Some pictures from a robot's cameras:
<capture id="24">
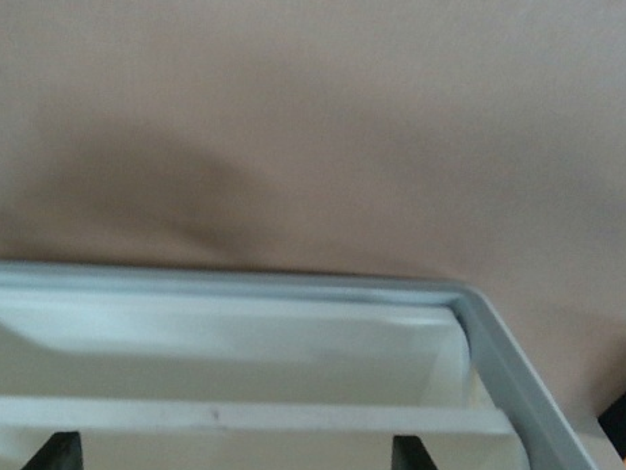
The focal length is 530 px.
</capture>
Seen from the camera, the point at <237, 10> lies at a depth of two hundred seven millimetres.
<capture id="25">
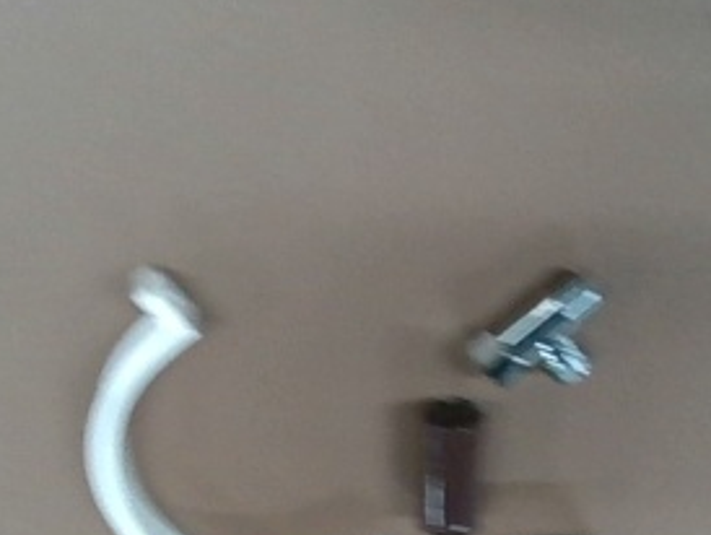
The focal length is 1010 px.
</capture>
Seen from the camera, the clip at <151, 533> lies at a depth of four hundred sixty-four millimetres.
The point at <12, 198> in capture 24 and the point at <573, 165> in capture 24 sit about two hundred sixty-three millimetres from each other.
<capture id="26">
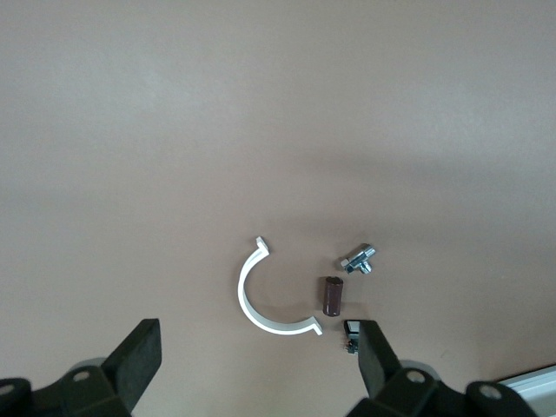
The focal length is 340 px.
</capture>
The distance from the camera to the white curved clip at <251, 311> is five hundred seventy-five millimetres.
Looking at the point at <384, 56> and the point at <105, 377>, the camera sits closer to the point at <105, 377>.
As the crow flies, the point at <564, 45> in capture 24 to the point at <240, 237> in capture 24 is one hundred sixty-two millimetres.
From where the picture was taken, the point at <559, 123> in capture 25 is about four hundred twenty-one millimetres away.
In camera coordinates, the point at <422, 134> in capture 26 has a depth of five hundred twenty-four millimetres.
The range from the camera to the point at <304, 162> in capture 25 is four hundred twenty-two millimetres.
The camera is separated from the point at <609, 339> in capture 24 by three hundred eighteen millimetres.
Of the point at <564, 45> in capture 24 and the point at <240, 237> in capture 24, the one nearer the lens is the point at <564, 45> in capture 24.
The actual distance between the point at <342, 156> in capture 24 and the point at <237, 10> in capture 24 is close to seventy-six millimetres.
